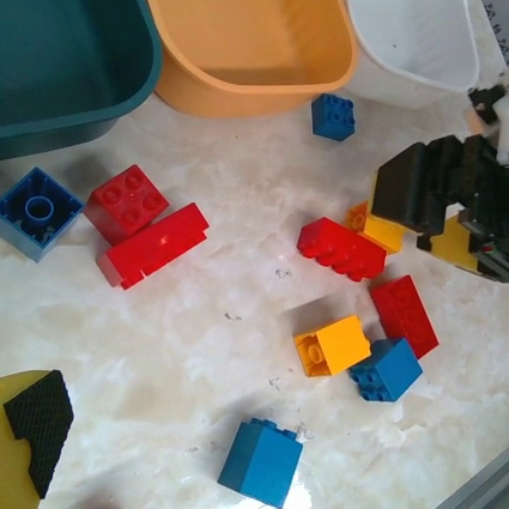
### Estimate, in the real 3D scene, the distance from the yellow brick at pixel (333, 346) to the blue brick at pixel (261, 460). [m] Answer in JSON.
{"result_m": 0.086}

